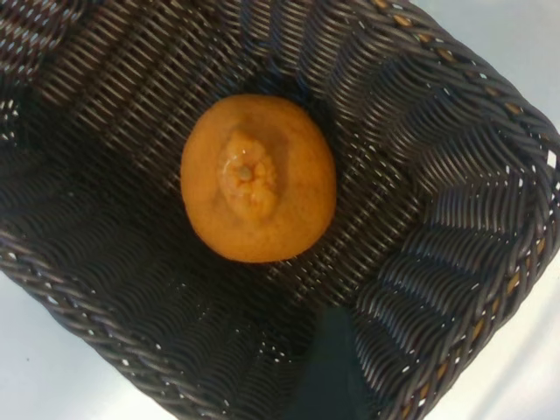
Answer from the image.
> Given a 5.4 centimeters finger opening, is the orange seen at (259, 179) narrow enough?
no
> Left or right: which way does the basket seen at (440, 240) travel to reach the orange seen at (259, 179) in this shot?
left
